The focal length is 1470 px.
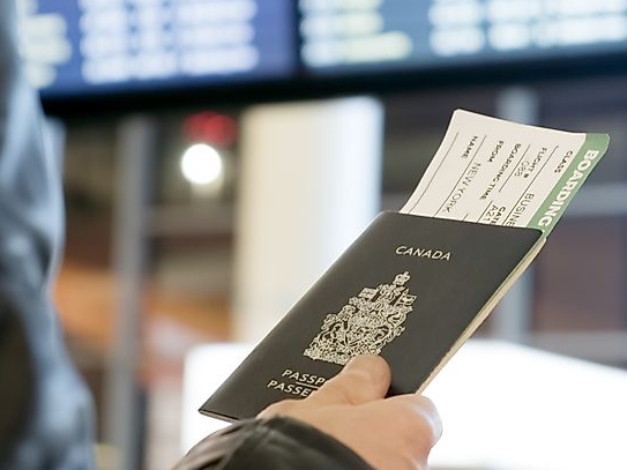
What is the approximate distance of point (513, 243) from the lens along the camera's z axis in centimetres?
77

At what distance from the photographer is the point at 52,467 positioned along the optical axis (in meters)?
0.54

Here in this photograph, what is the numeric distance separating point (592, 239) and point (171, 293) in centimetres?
222

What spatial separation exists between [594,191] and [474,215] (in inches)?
228

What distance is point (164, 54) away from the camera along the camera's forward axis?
2.09 metres

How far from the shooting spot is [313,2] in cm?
201

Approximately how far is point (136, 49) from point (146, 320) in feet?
17.6

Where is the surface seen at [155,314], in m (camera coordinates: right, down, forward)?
(-0.80, 0.40, 7.42)

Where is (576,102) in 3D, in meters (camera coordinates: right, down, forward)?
(1.19, -0.60, 6.67)

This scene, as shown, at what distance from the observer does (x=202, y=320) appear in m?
7.54

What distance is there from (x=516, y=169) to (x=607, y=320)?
578 centimetres

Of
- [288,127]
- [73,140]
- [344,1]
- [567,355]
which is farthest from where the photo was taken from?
[73,140]

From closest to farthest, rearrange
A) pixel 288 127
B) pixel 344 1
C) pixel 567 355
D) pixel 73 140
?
pixel 344 1, pixel 288 127, pixel 567 355, pixel 73 140

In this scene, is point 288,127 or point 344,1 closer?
point 344,1

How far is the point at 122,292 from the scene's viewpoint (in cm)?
739

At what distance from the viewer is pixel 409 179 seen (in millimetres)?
6842

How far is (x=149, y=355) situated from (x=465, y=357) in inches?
212

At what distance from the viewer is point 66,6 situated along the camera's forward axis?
2177mm

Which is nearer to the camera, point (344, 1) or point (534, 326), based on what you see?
point (344, 1)

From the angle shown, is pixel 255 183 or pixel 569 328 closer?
pixel 255 183

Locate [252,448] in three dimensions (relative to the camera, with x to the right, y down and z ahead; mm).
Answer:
(-27, 95, 652)

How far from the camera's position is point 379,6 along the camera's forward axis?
1977 mm

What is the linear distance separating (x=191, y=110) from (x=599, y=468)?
0.95 m
